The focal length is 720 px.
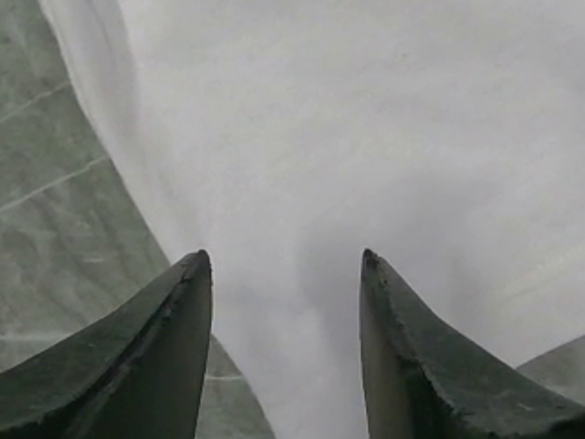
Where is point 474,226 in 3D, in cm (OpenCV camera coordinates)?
(5.0, 0.2, 19.8)

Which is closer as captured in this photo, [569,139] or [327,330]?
[569,139]

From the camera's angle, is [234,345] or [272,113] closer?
[272,113]

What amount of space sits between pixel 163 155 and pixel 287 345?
66 mm

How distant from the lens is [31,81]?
19.8 cm

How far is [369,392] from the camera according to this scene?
12.4cm

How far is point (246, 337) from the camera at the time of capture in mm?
212

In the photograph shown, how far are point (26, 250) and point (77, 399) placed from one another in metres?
0.15

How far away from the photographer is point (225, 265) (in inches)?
8.04

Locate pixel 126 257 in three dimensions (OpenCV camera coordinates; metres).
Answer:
(-0.048, 0.011, 0.212)

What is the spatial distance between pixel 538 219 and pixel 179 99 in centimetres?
10.3

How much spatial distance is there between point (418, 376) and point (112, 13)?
0.447ft

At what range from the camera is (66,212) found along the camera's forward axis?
0.685 feet

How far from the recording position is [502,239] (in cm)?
19.8

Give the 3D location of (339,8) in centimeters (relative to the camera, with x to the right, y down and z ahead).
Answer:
(1.2, -5.4, 18.2)

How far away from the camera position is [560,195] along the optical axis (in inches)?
7.59

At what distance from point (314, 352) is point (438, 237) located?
0.163 feet

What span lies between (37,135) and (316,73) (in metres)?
0.08

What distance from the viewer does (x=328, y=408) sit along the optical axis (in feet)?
0.72

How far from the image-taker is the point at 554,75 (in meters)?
0.18
